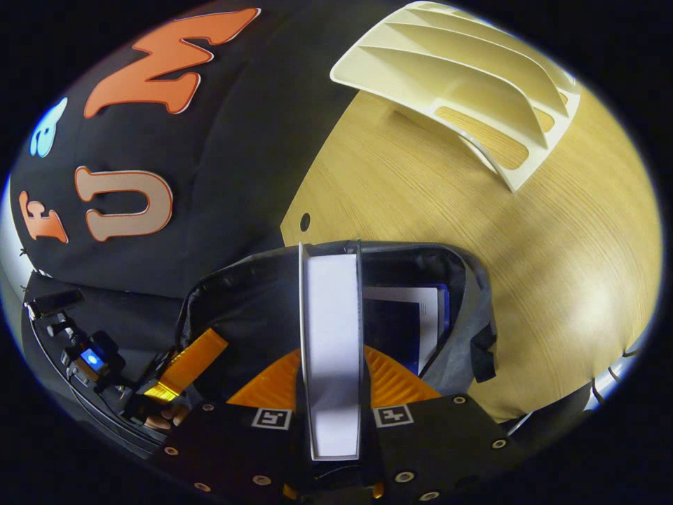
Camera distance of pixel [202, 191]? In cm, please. 51.9 cm
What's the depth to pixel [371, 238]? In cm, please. 40.9 cm
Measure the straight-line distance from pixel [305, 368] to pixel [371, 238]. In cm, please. 32.6 cm
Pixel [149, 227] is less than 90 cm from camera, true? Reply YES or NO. YES
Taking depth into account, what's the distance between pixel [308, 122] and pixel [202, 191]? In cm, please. 35.5 cm
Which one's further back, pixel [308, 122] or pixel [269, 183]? pixel [269, 183]
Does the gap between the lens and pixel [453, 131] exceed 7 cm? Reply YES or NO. YES
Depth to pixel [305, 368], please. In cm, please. 11.0 cm
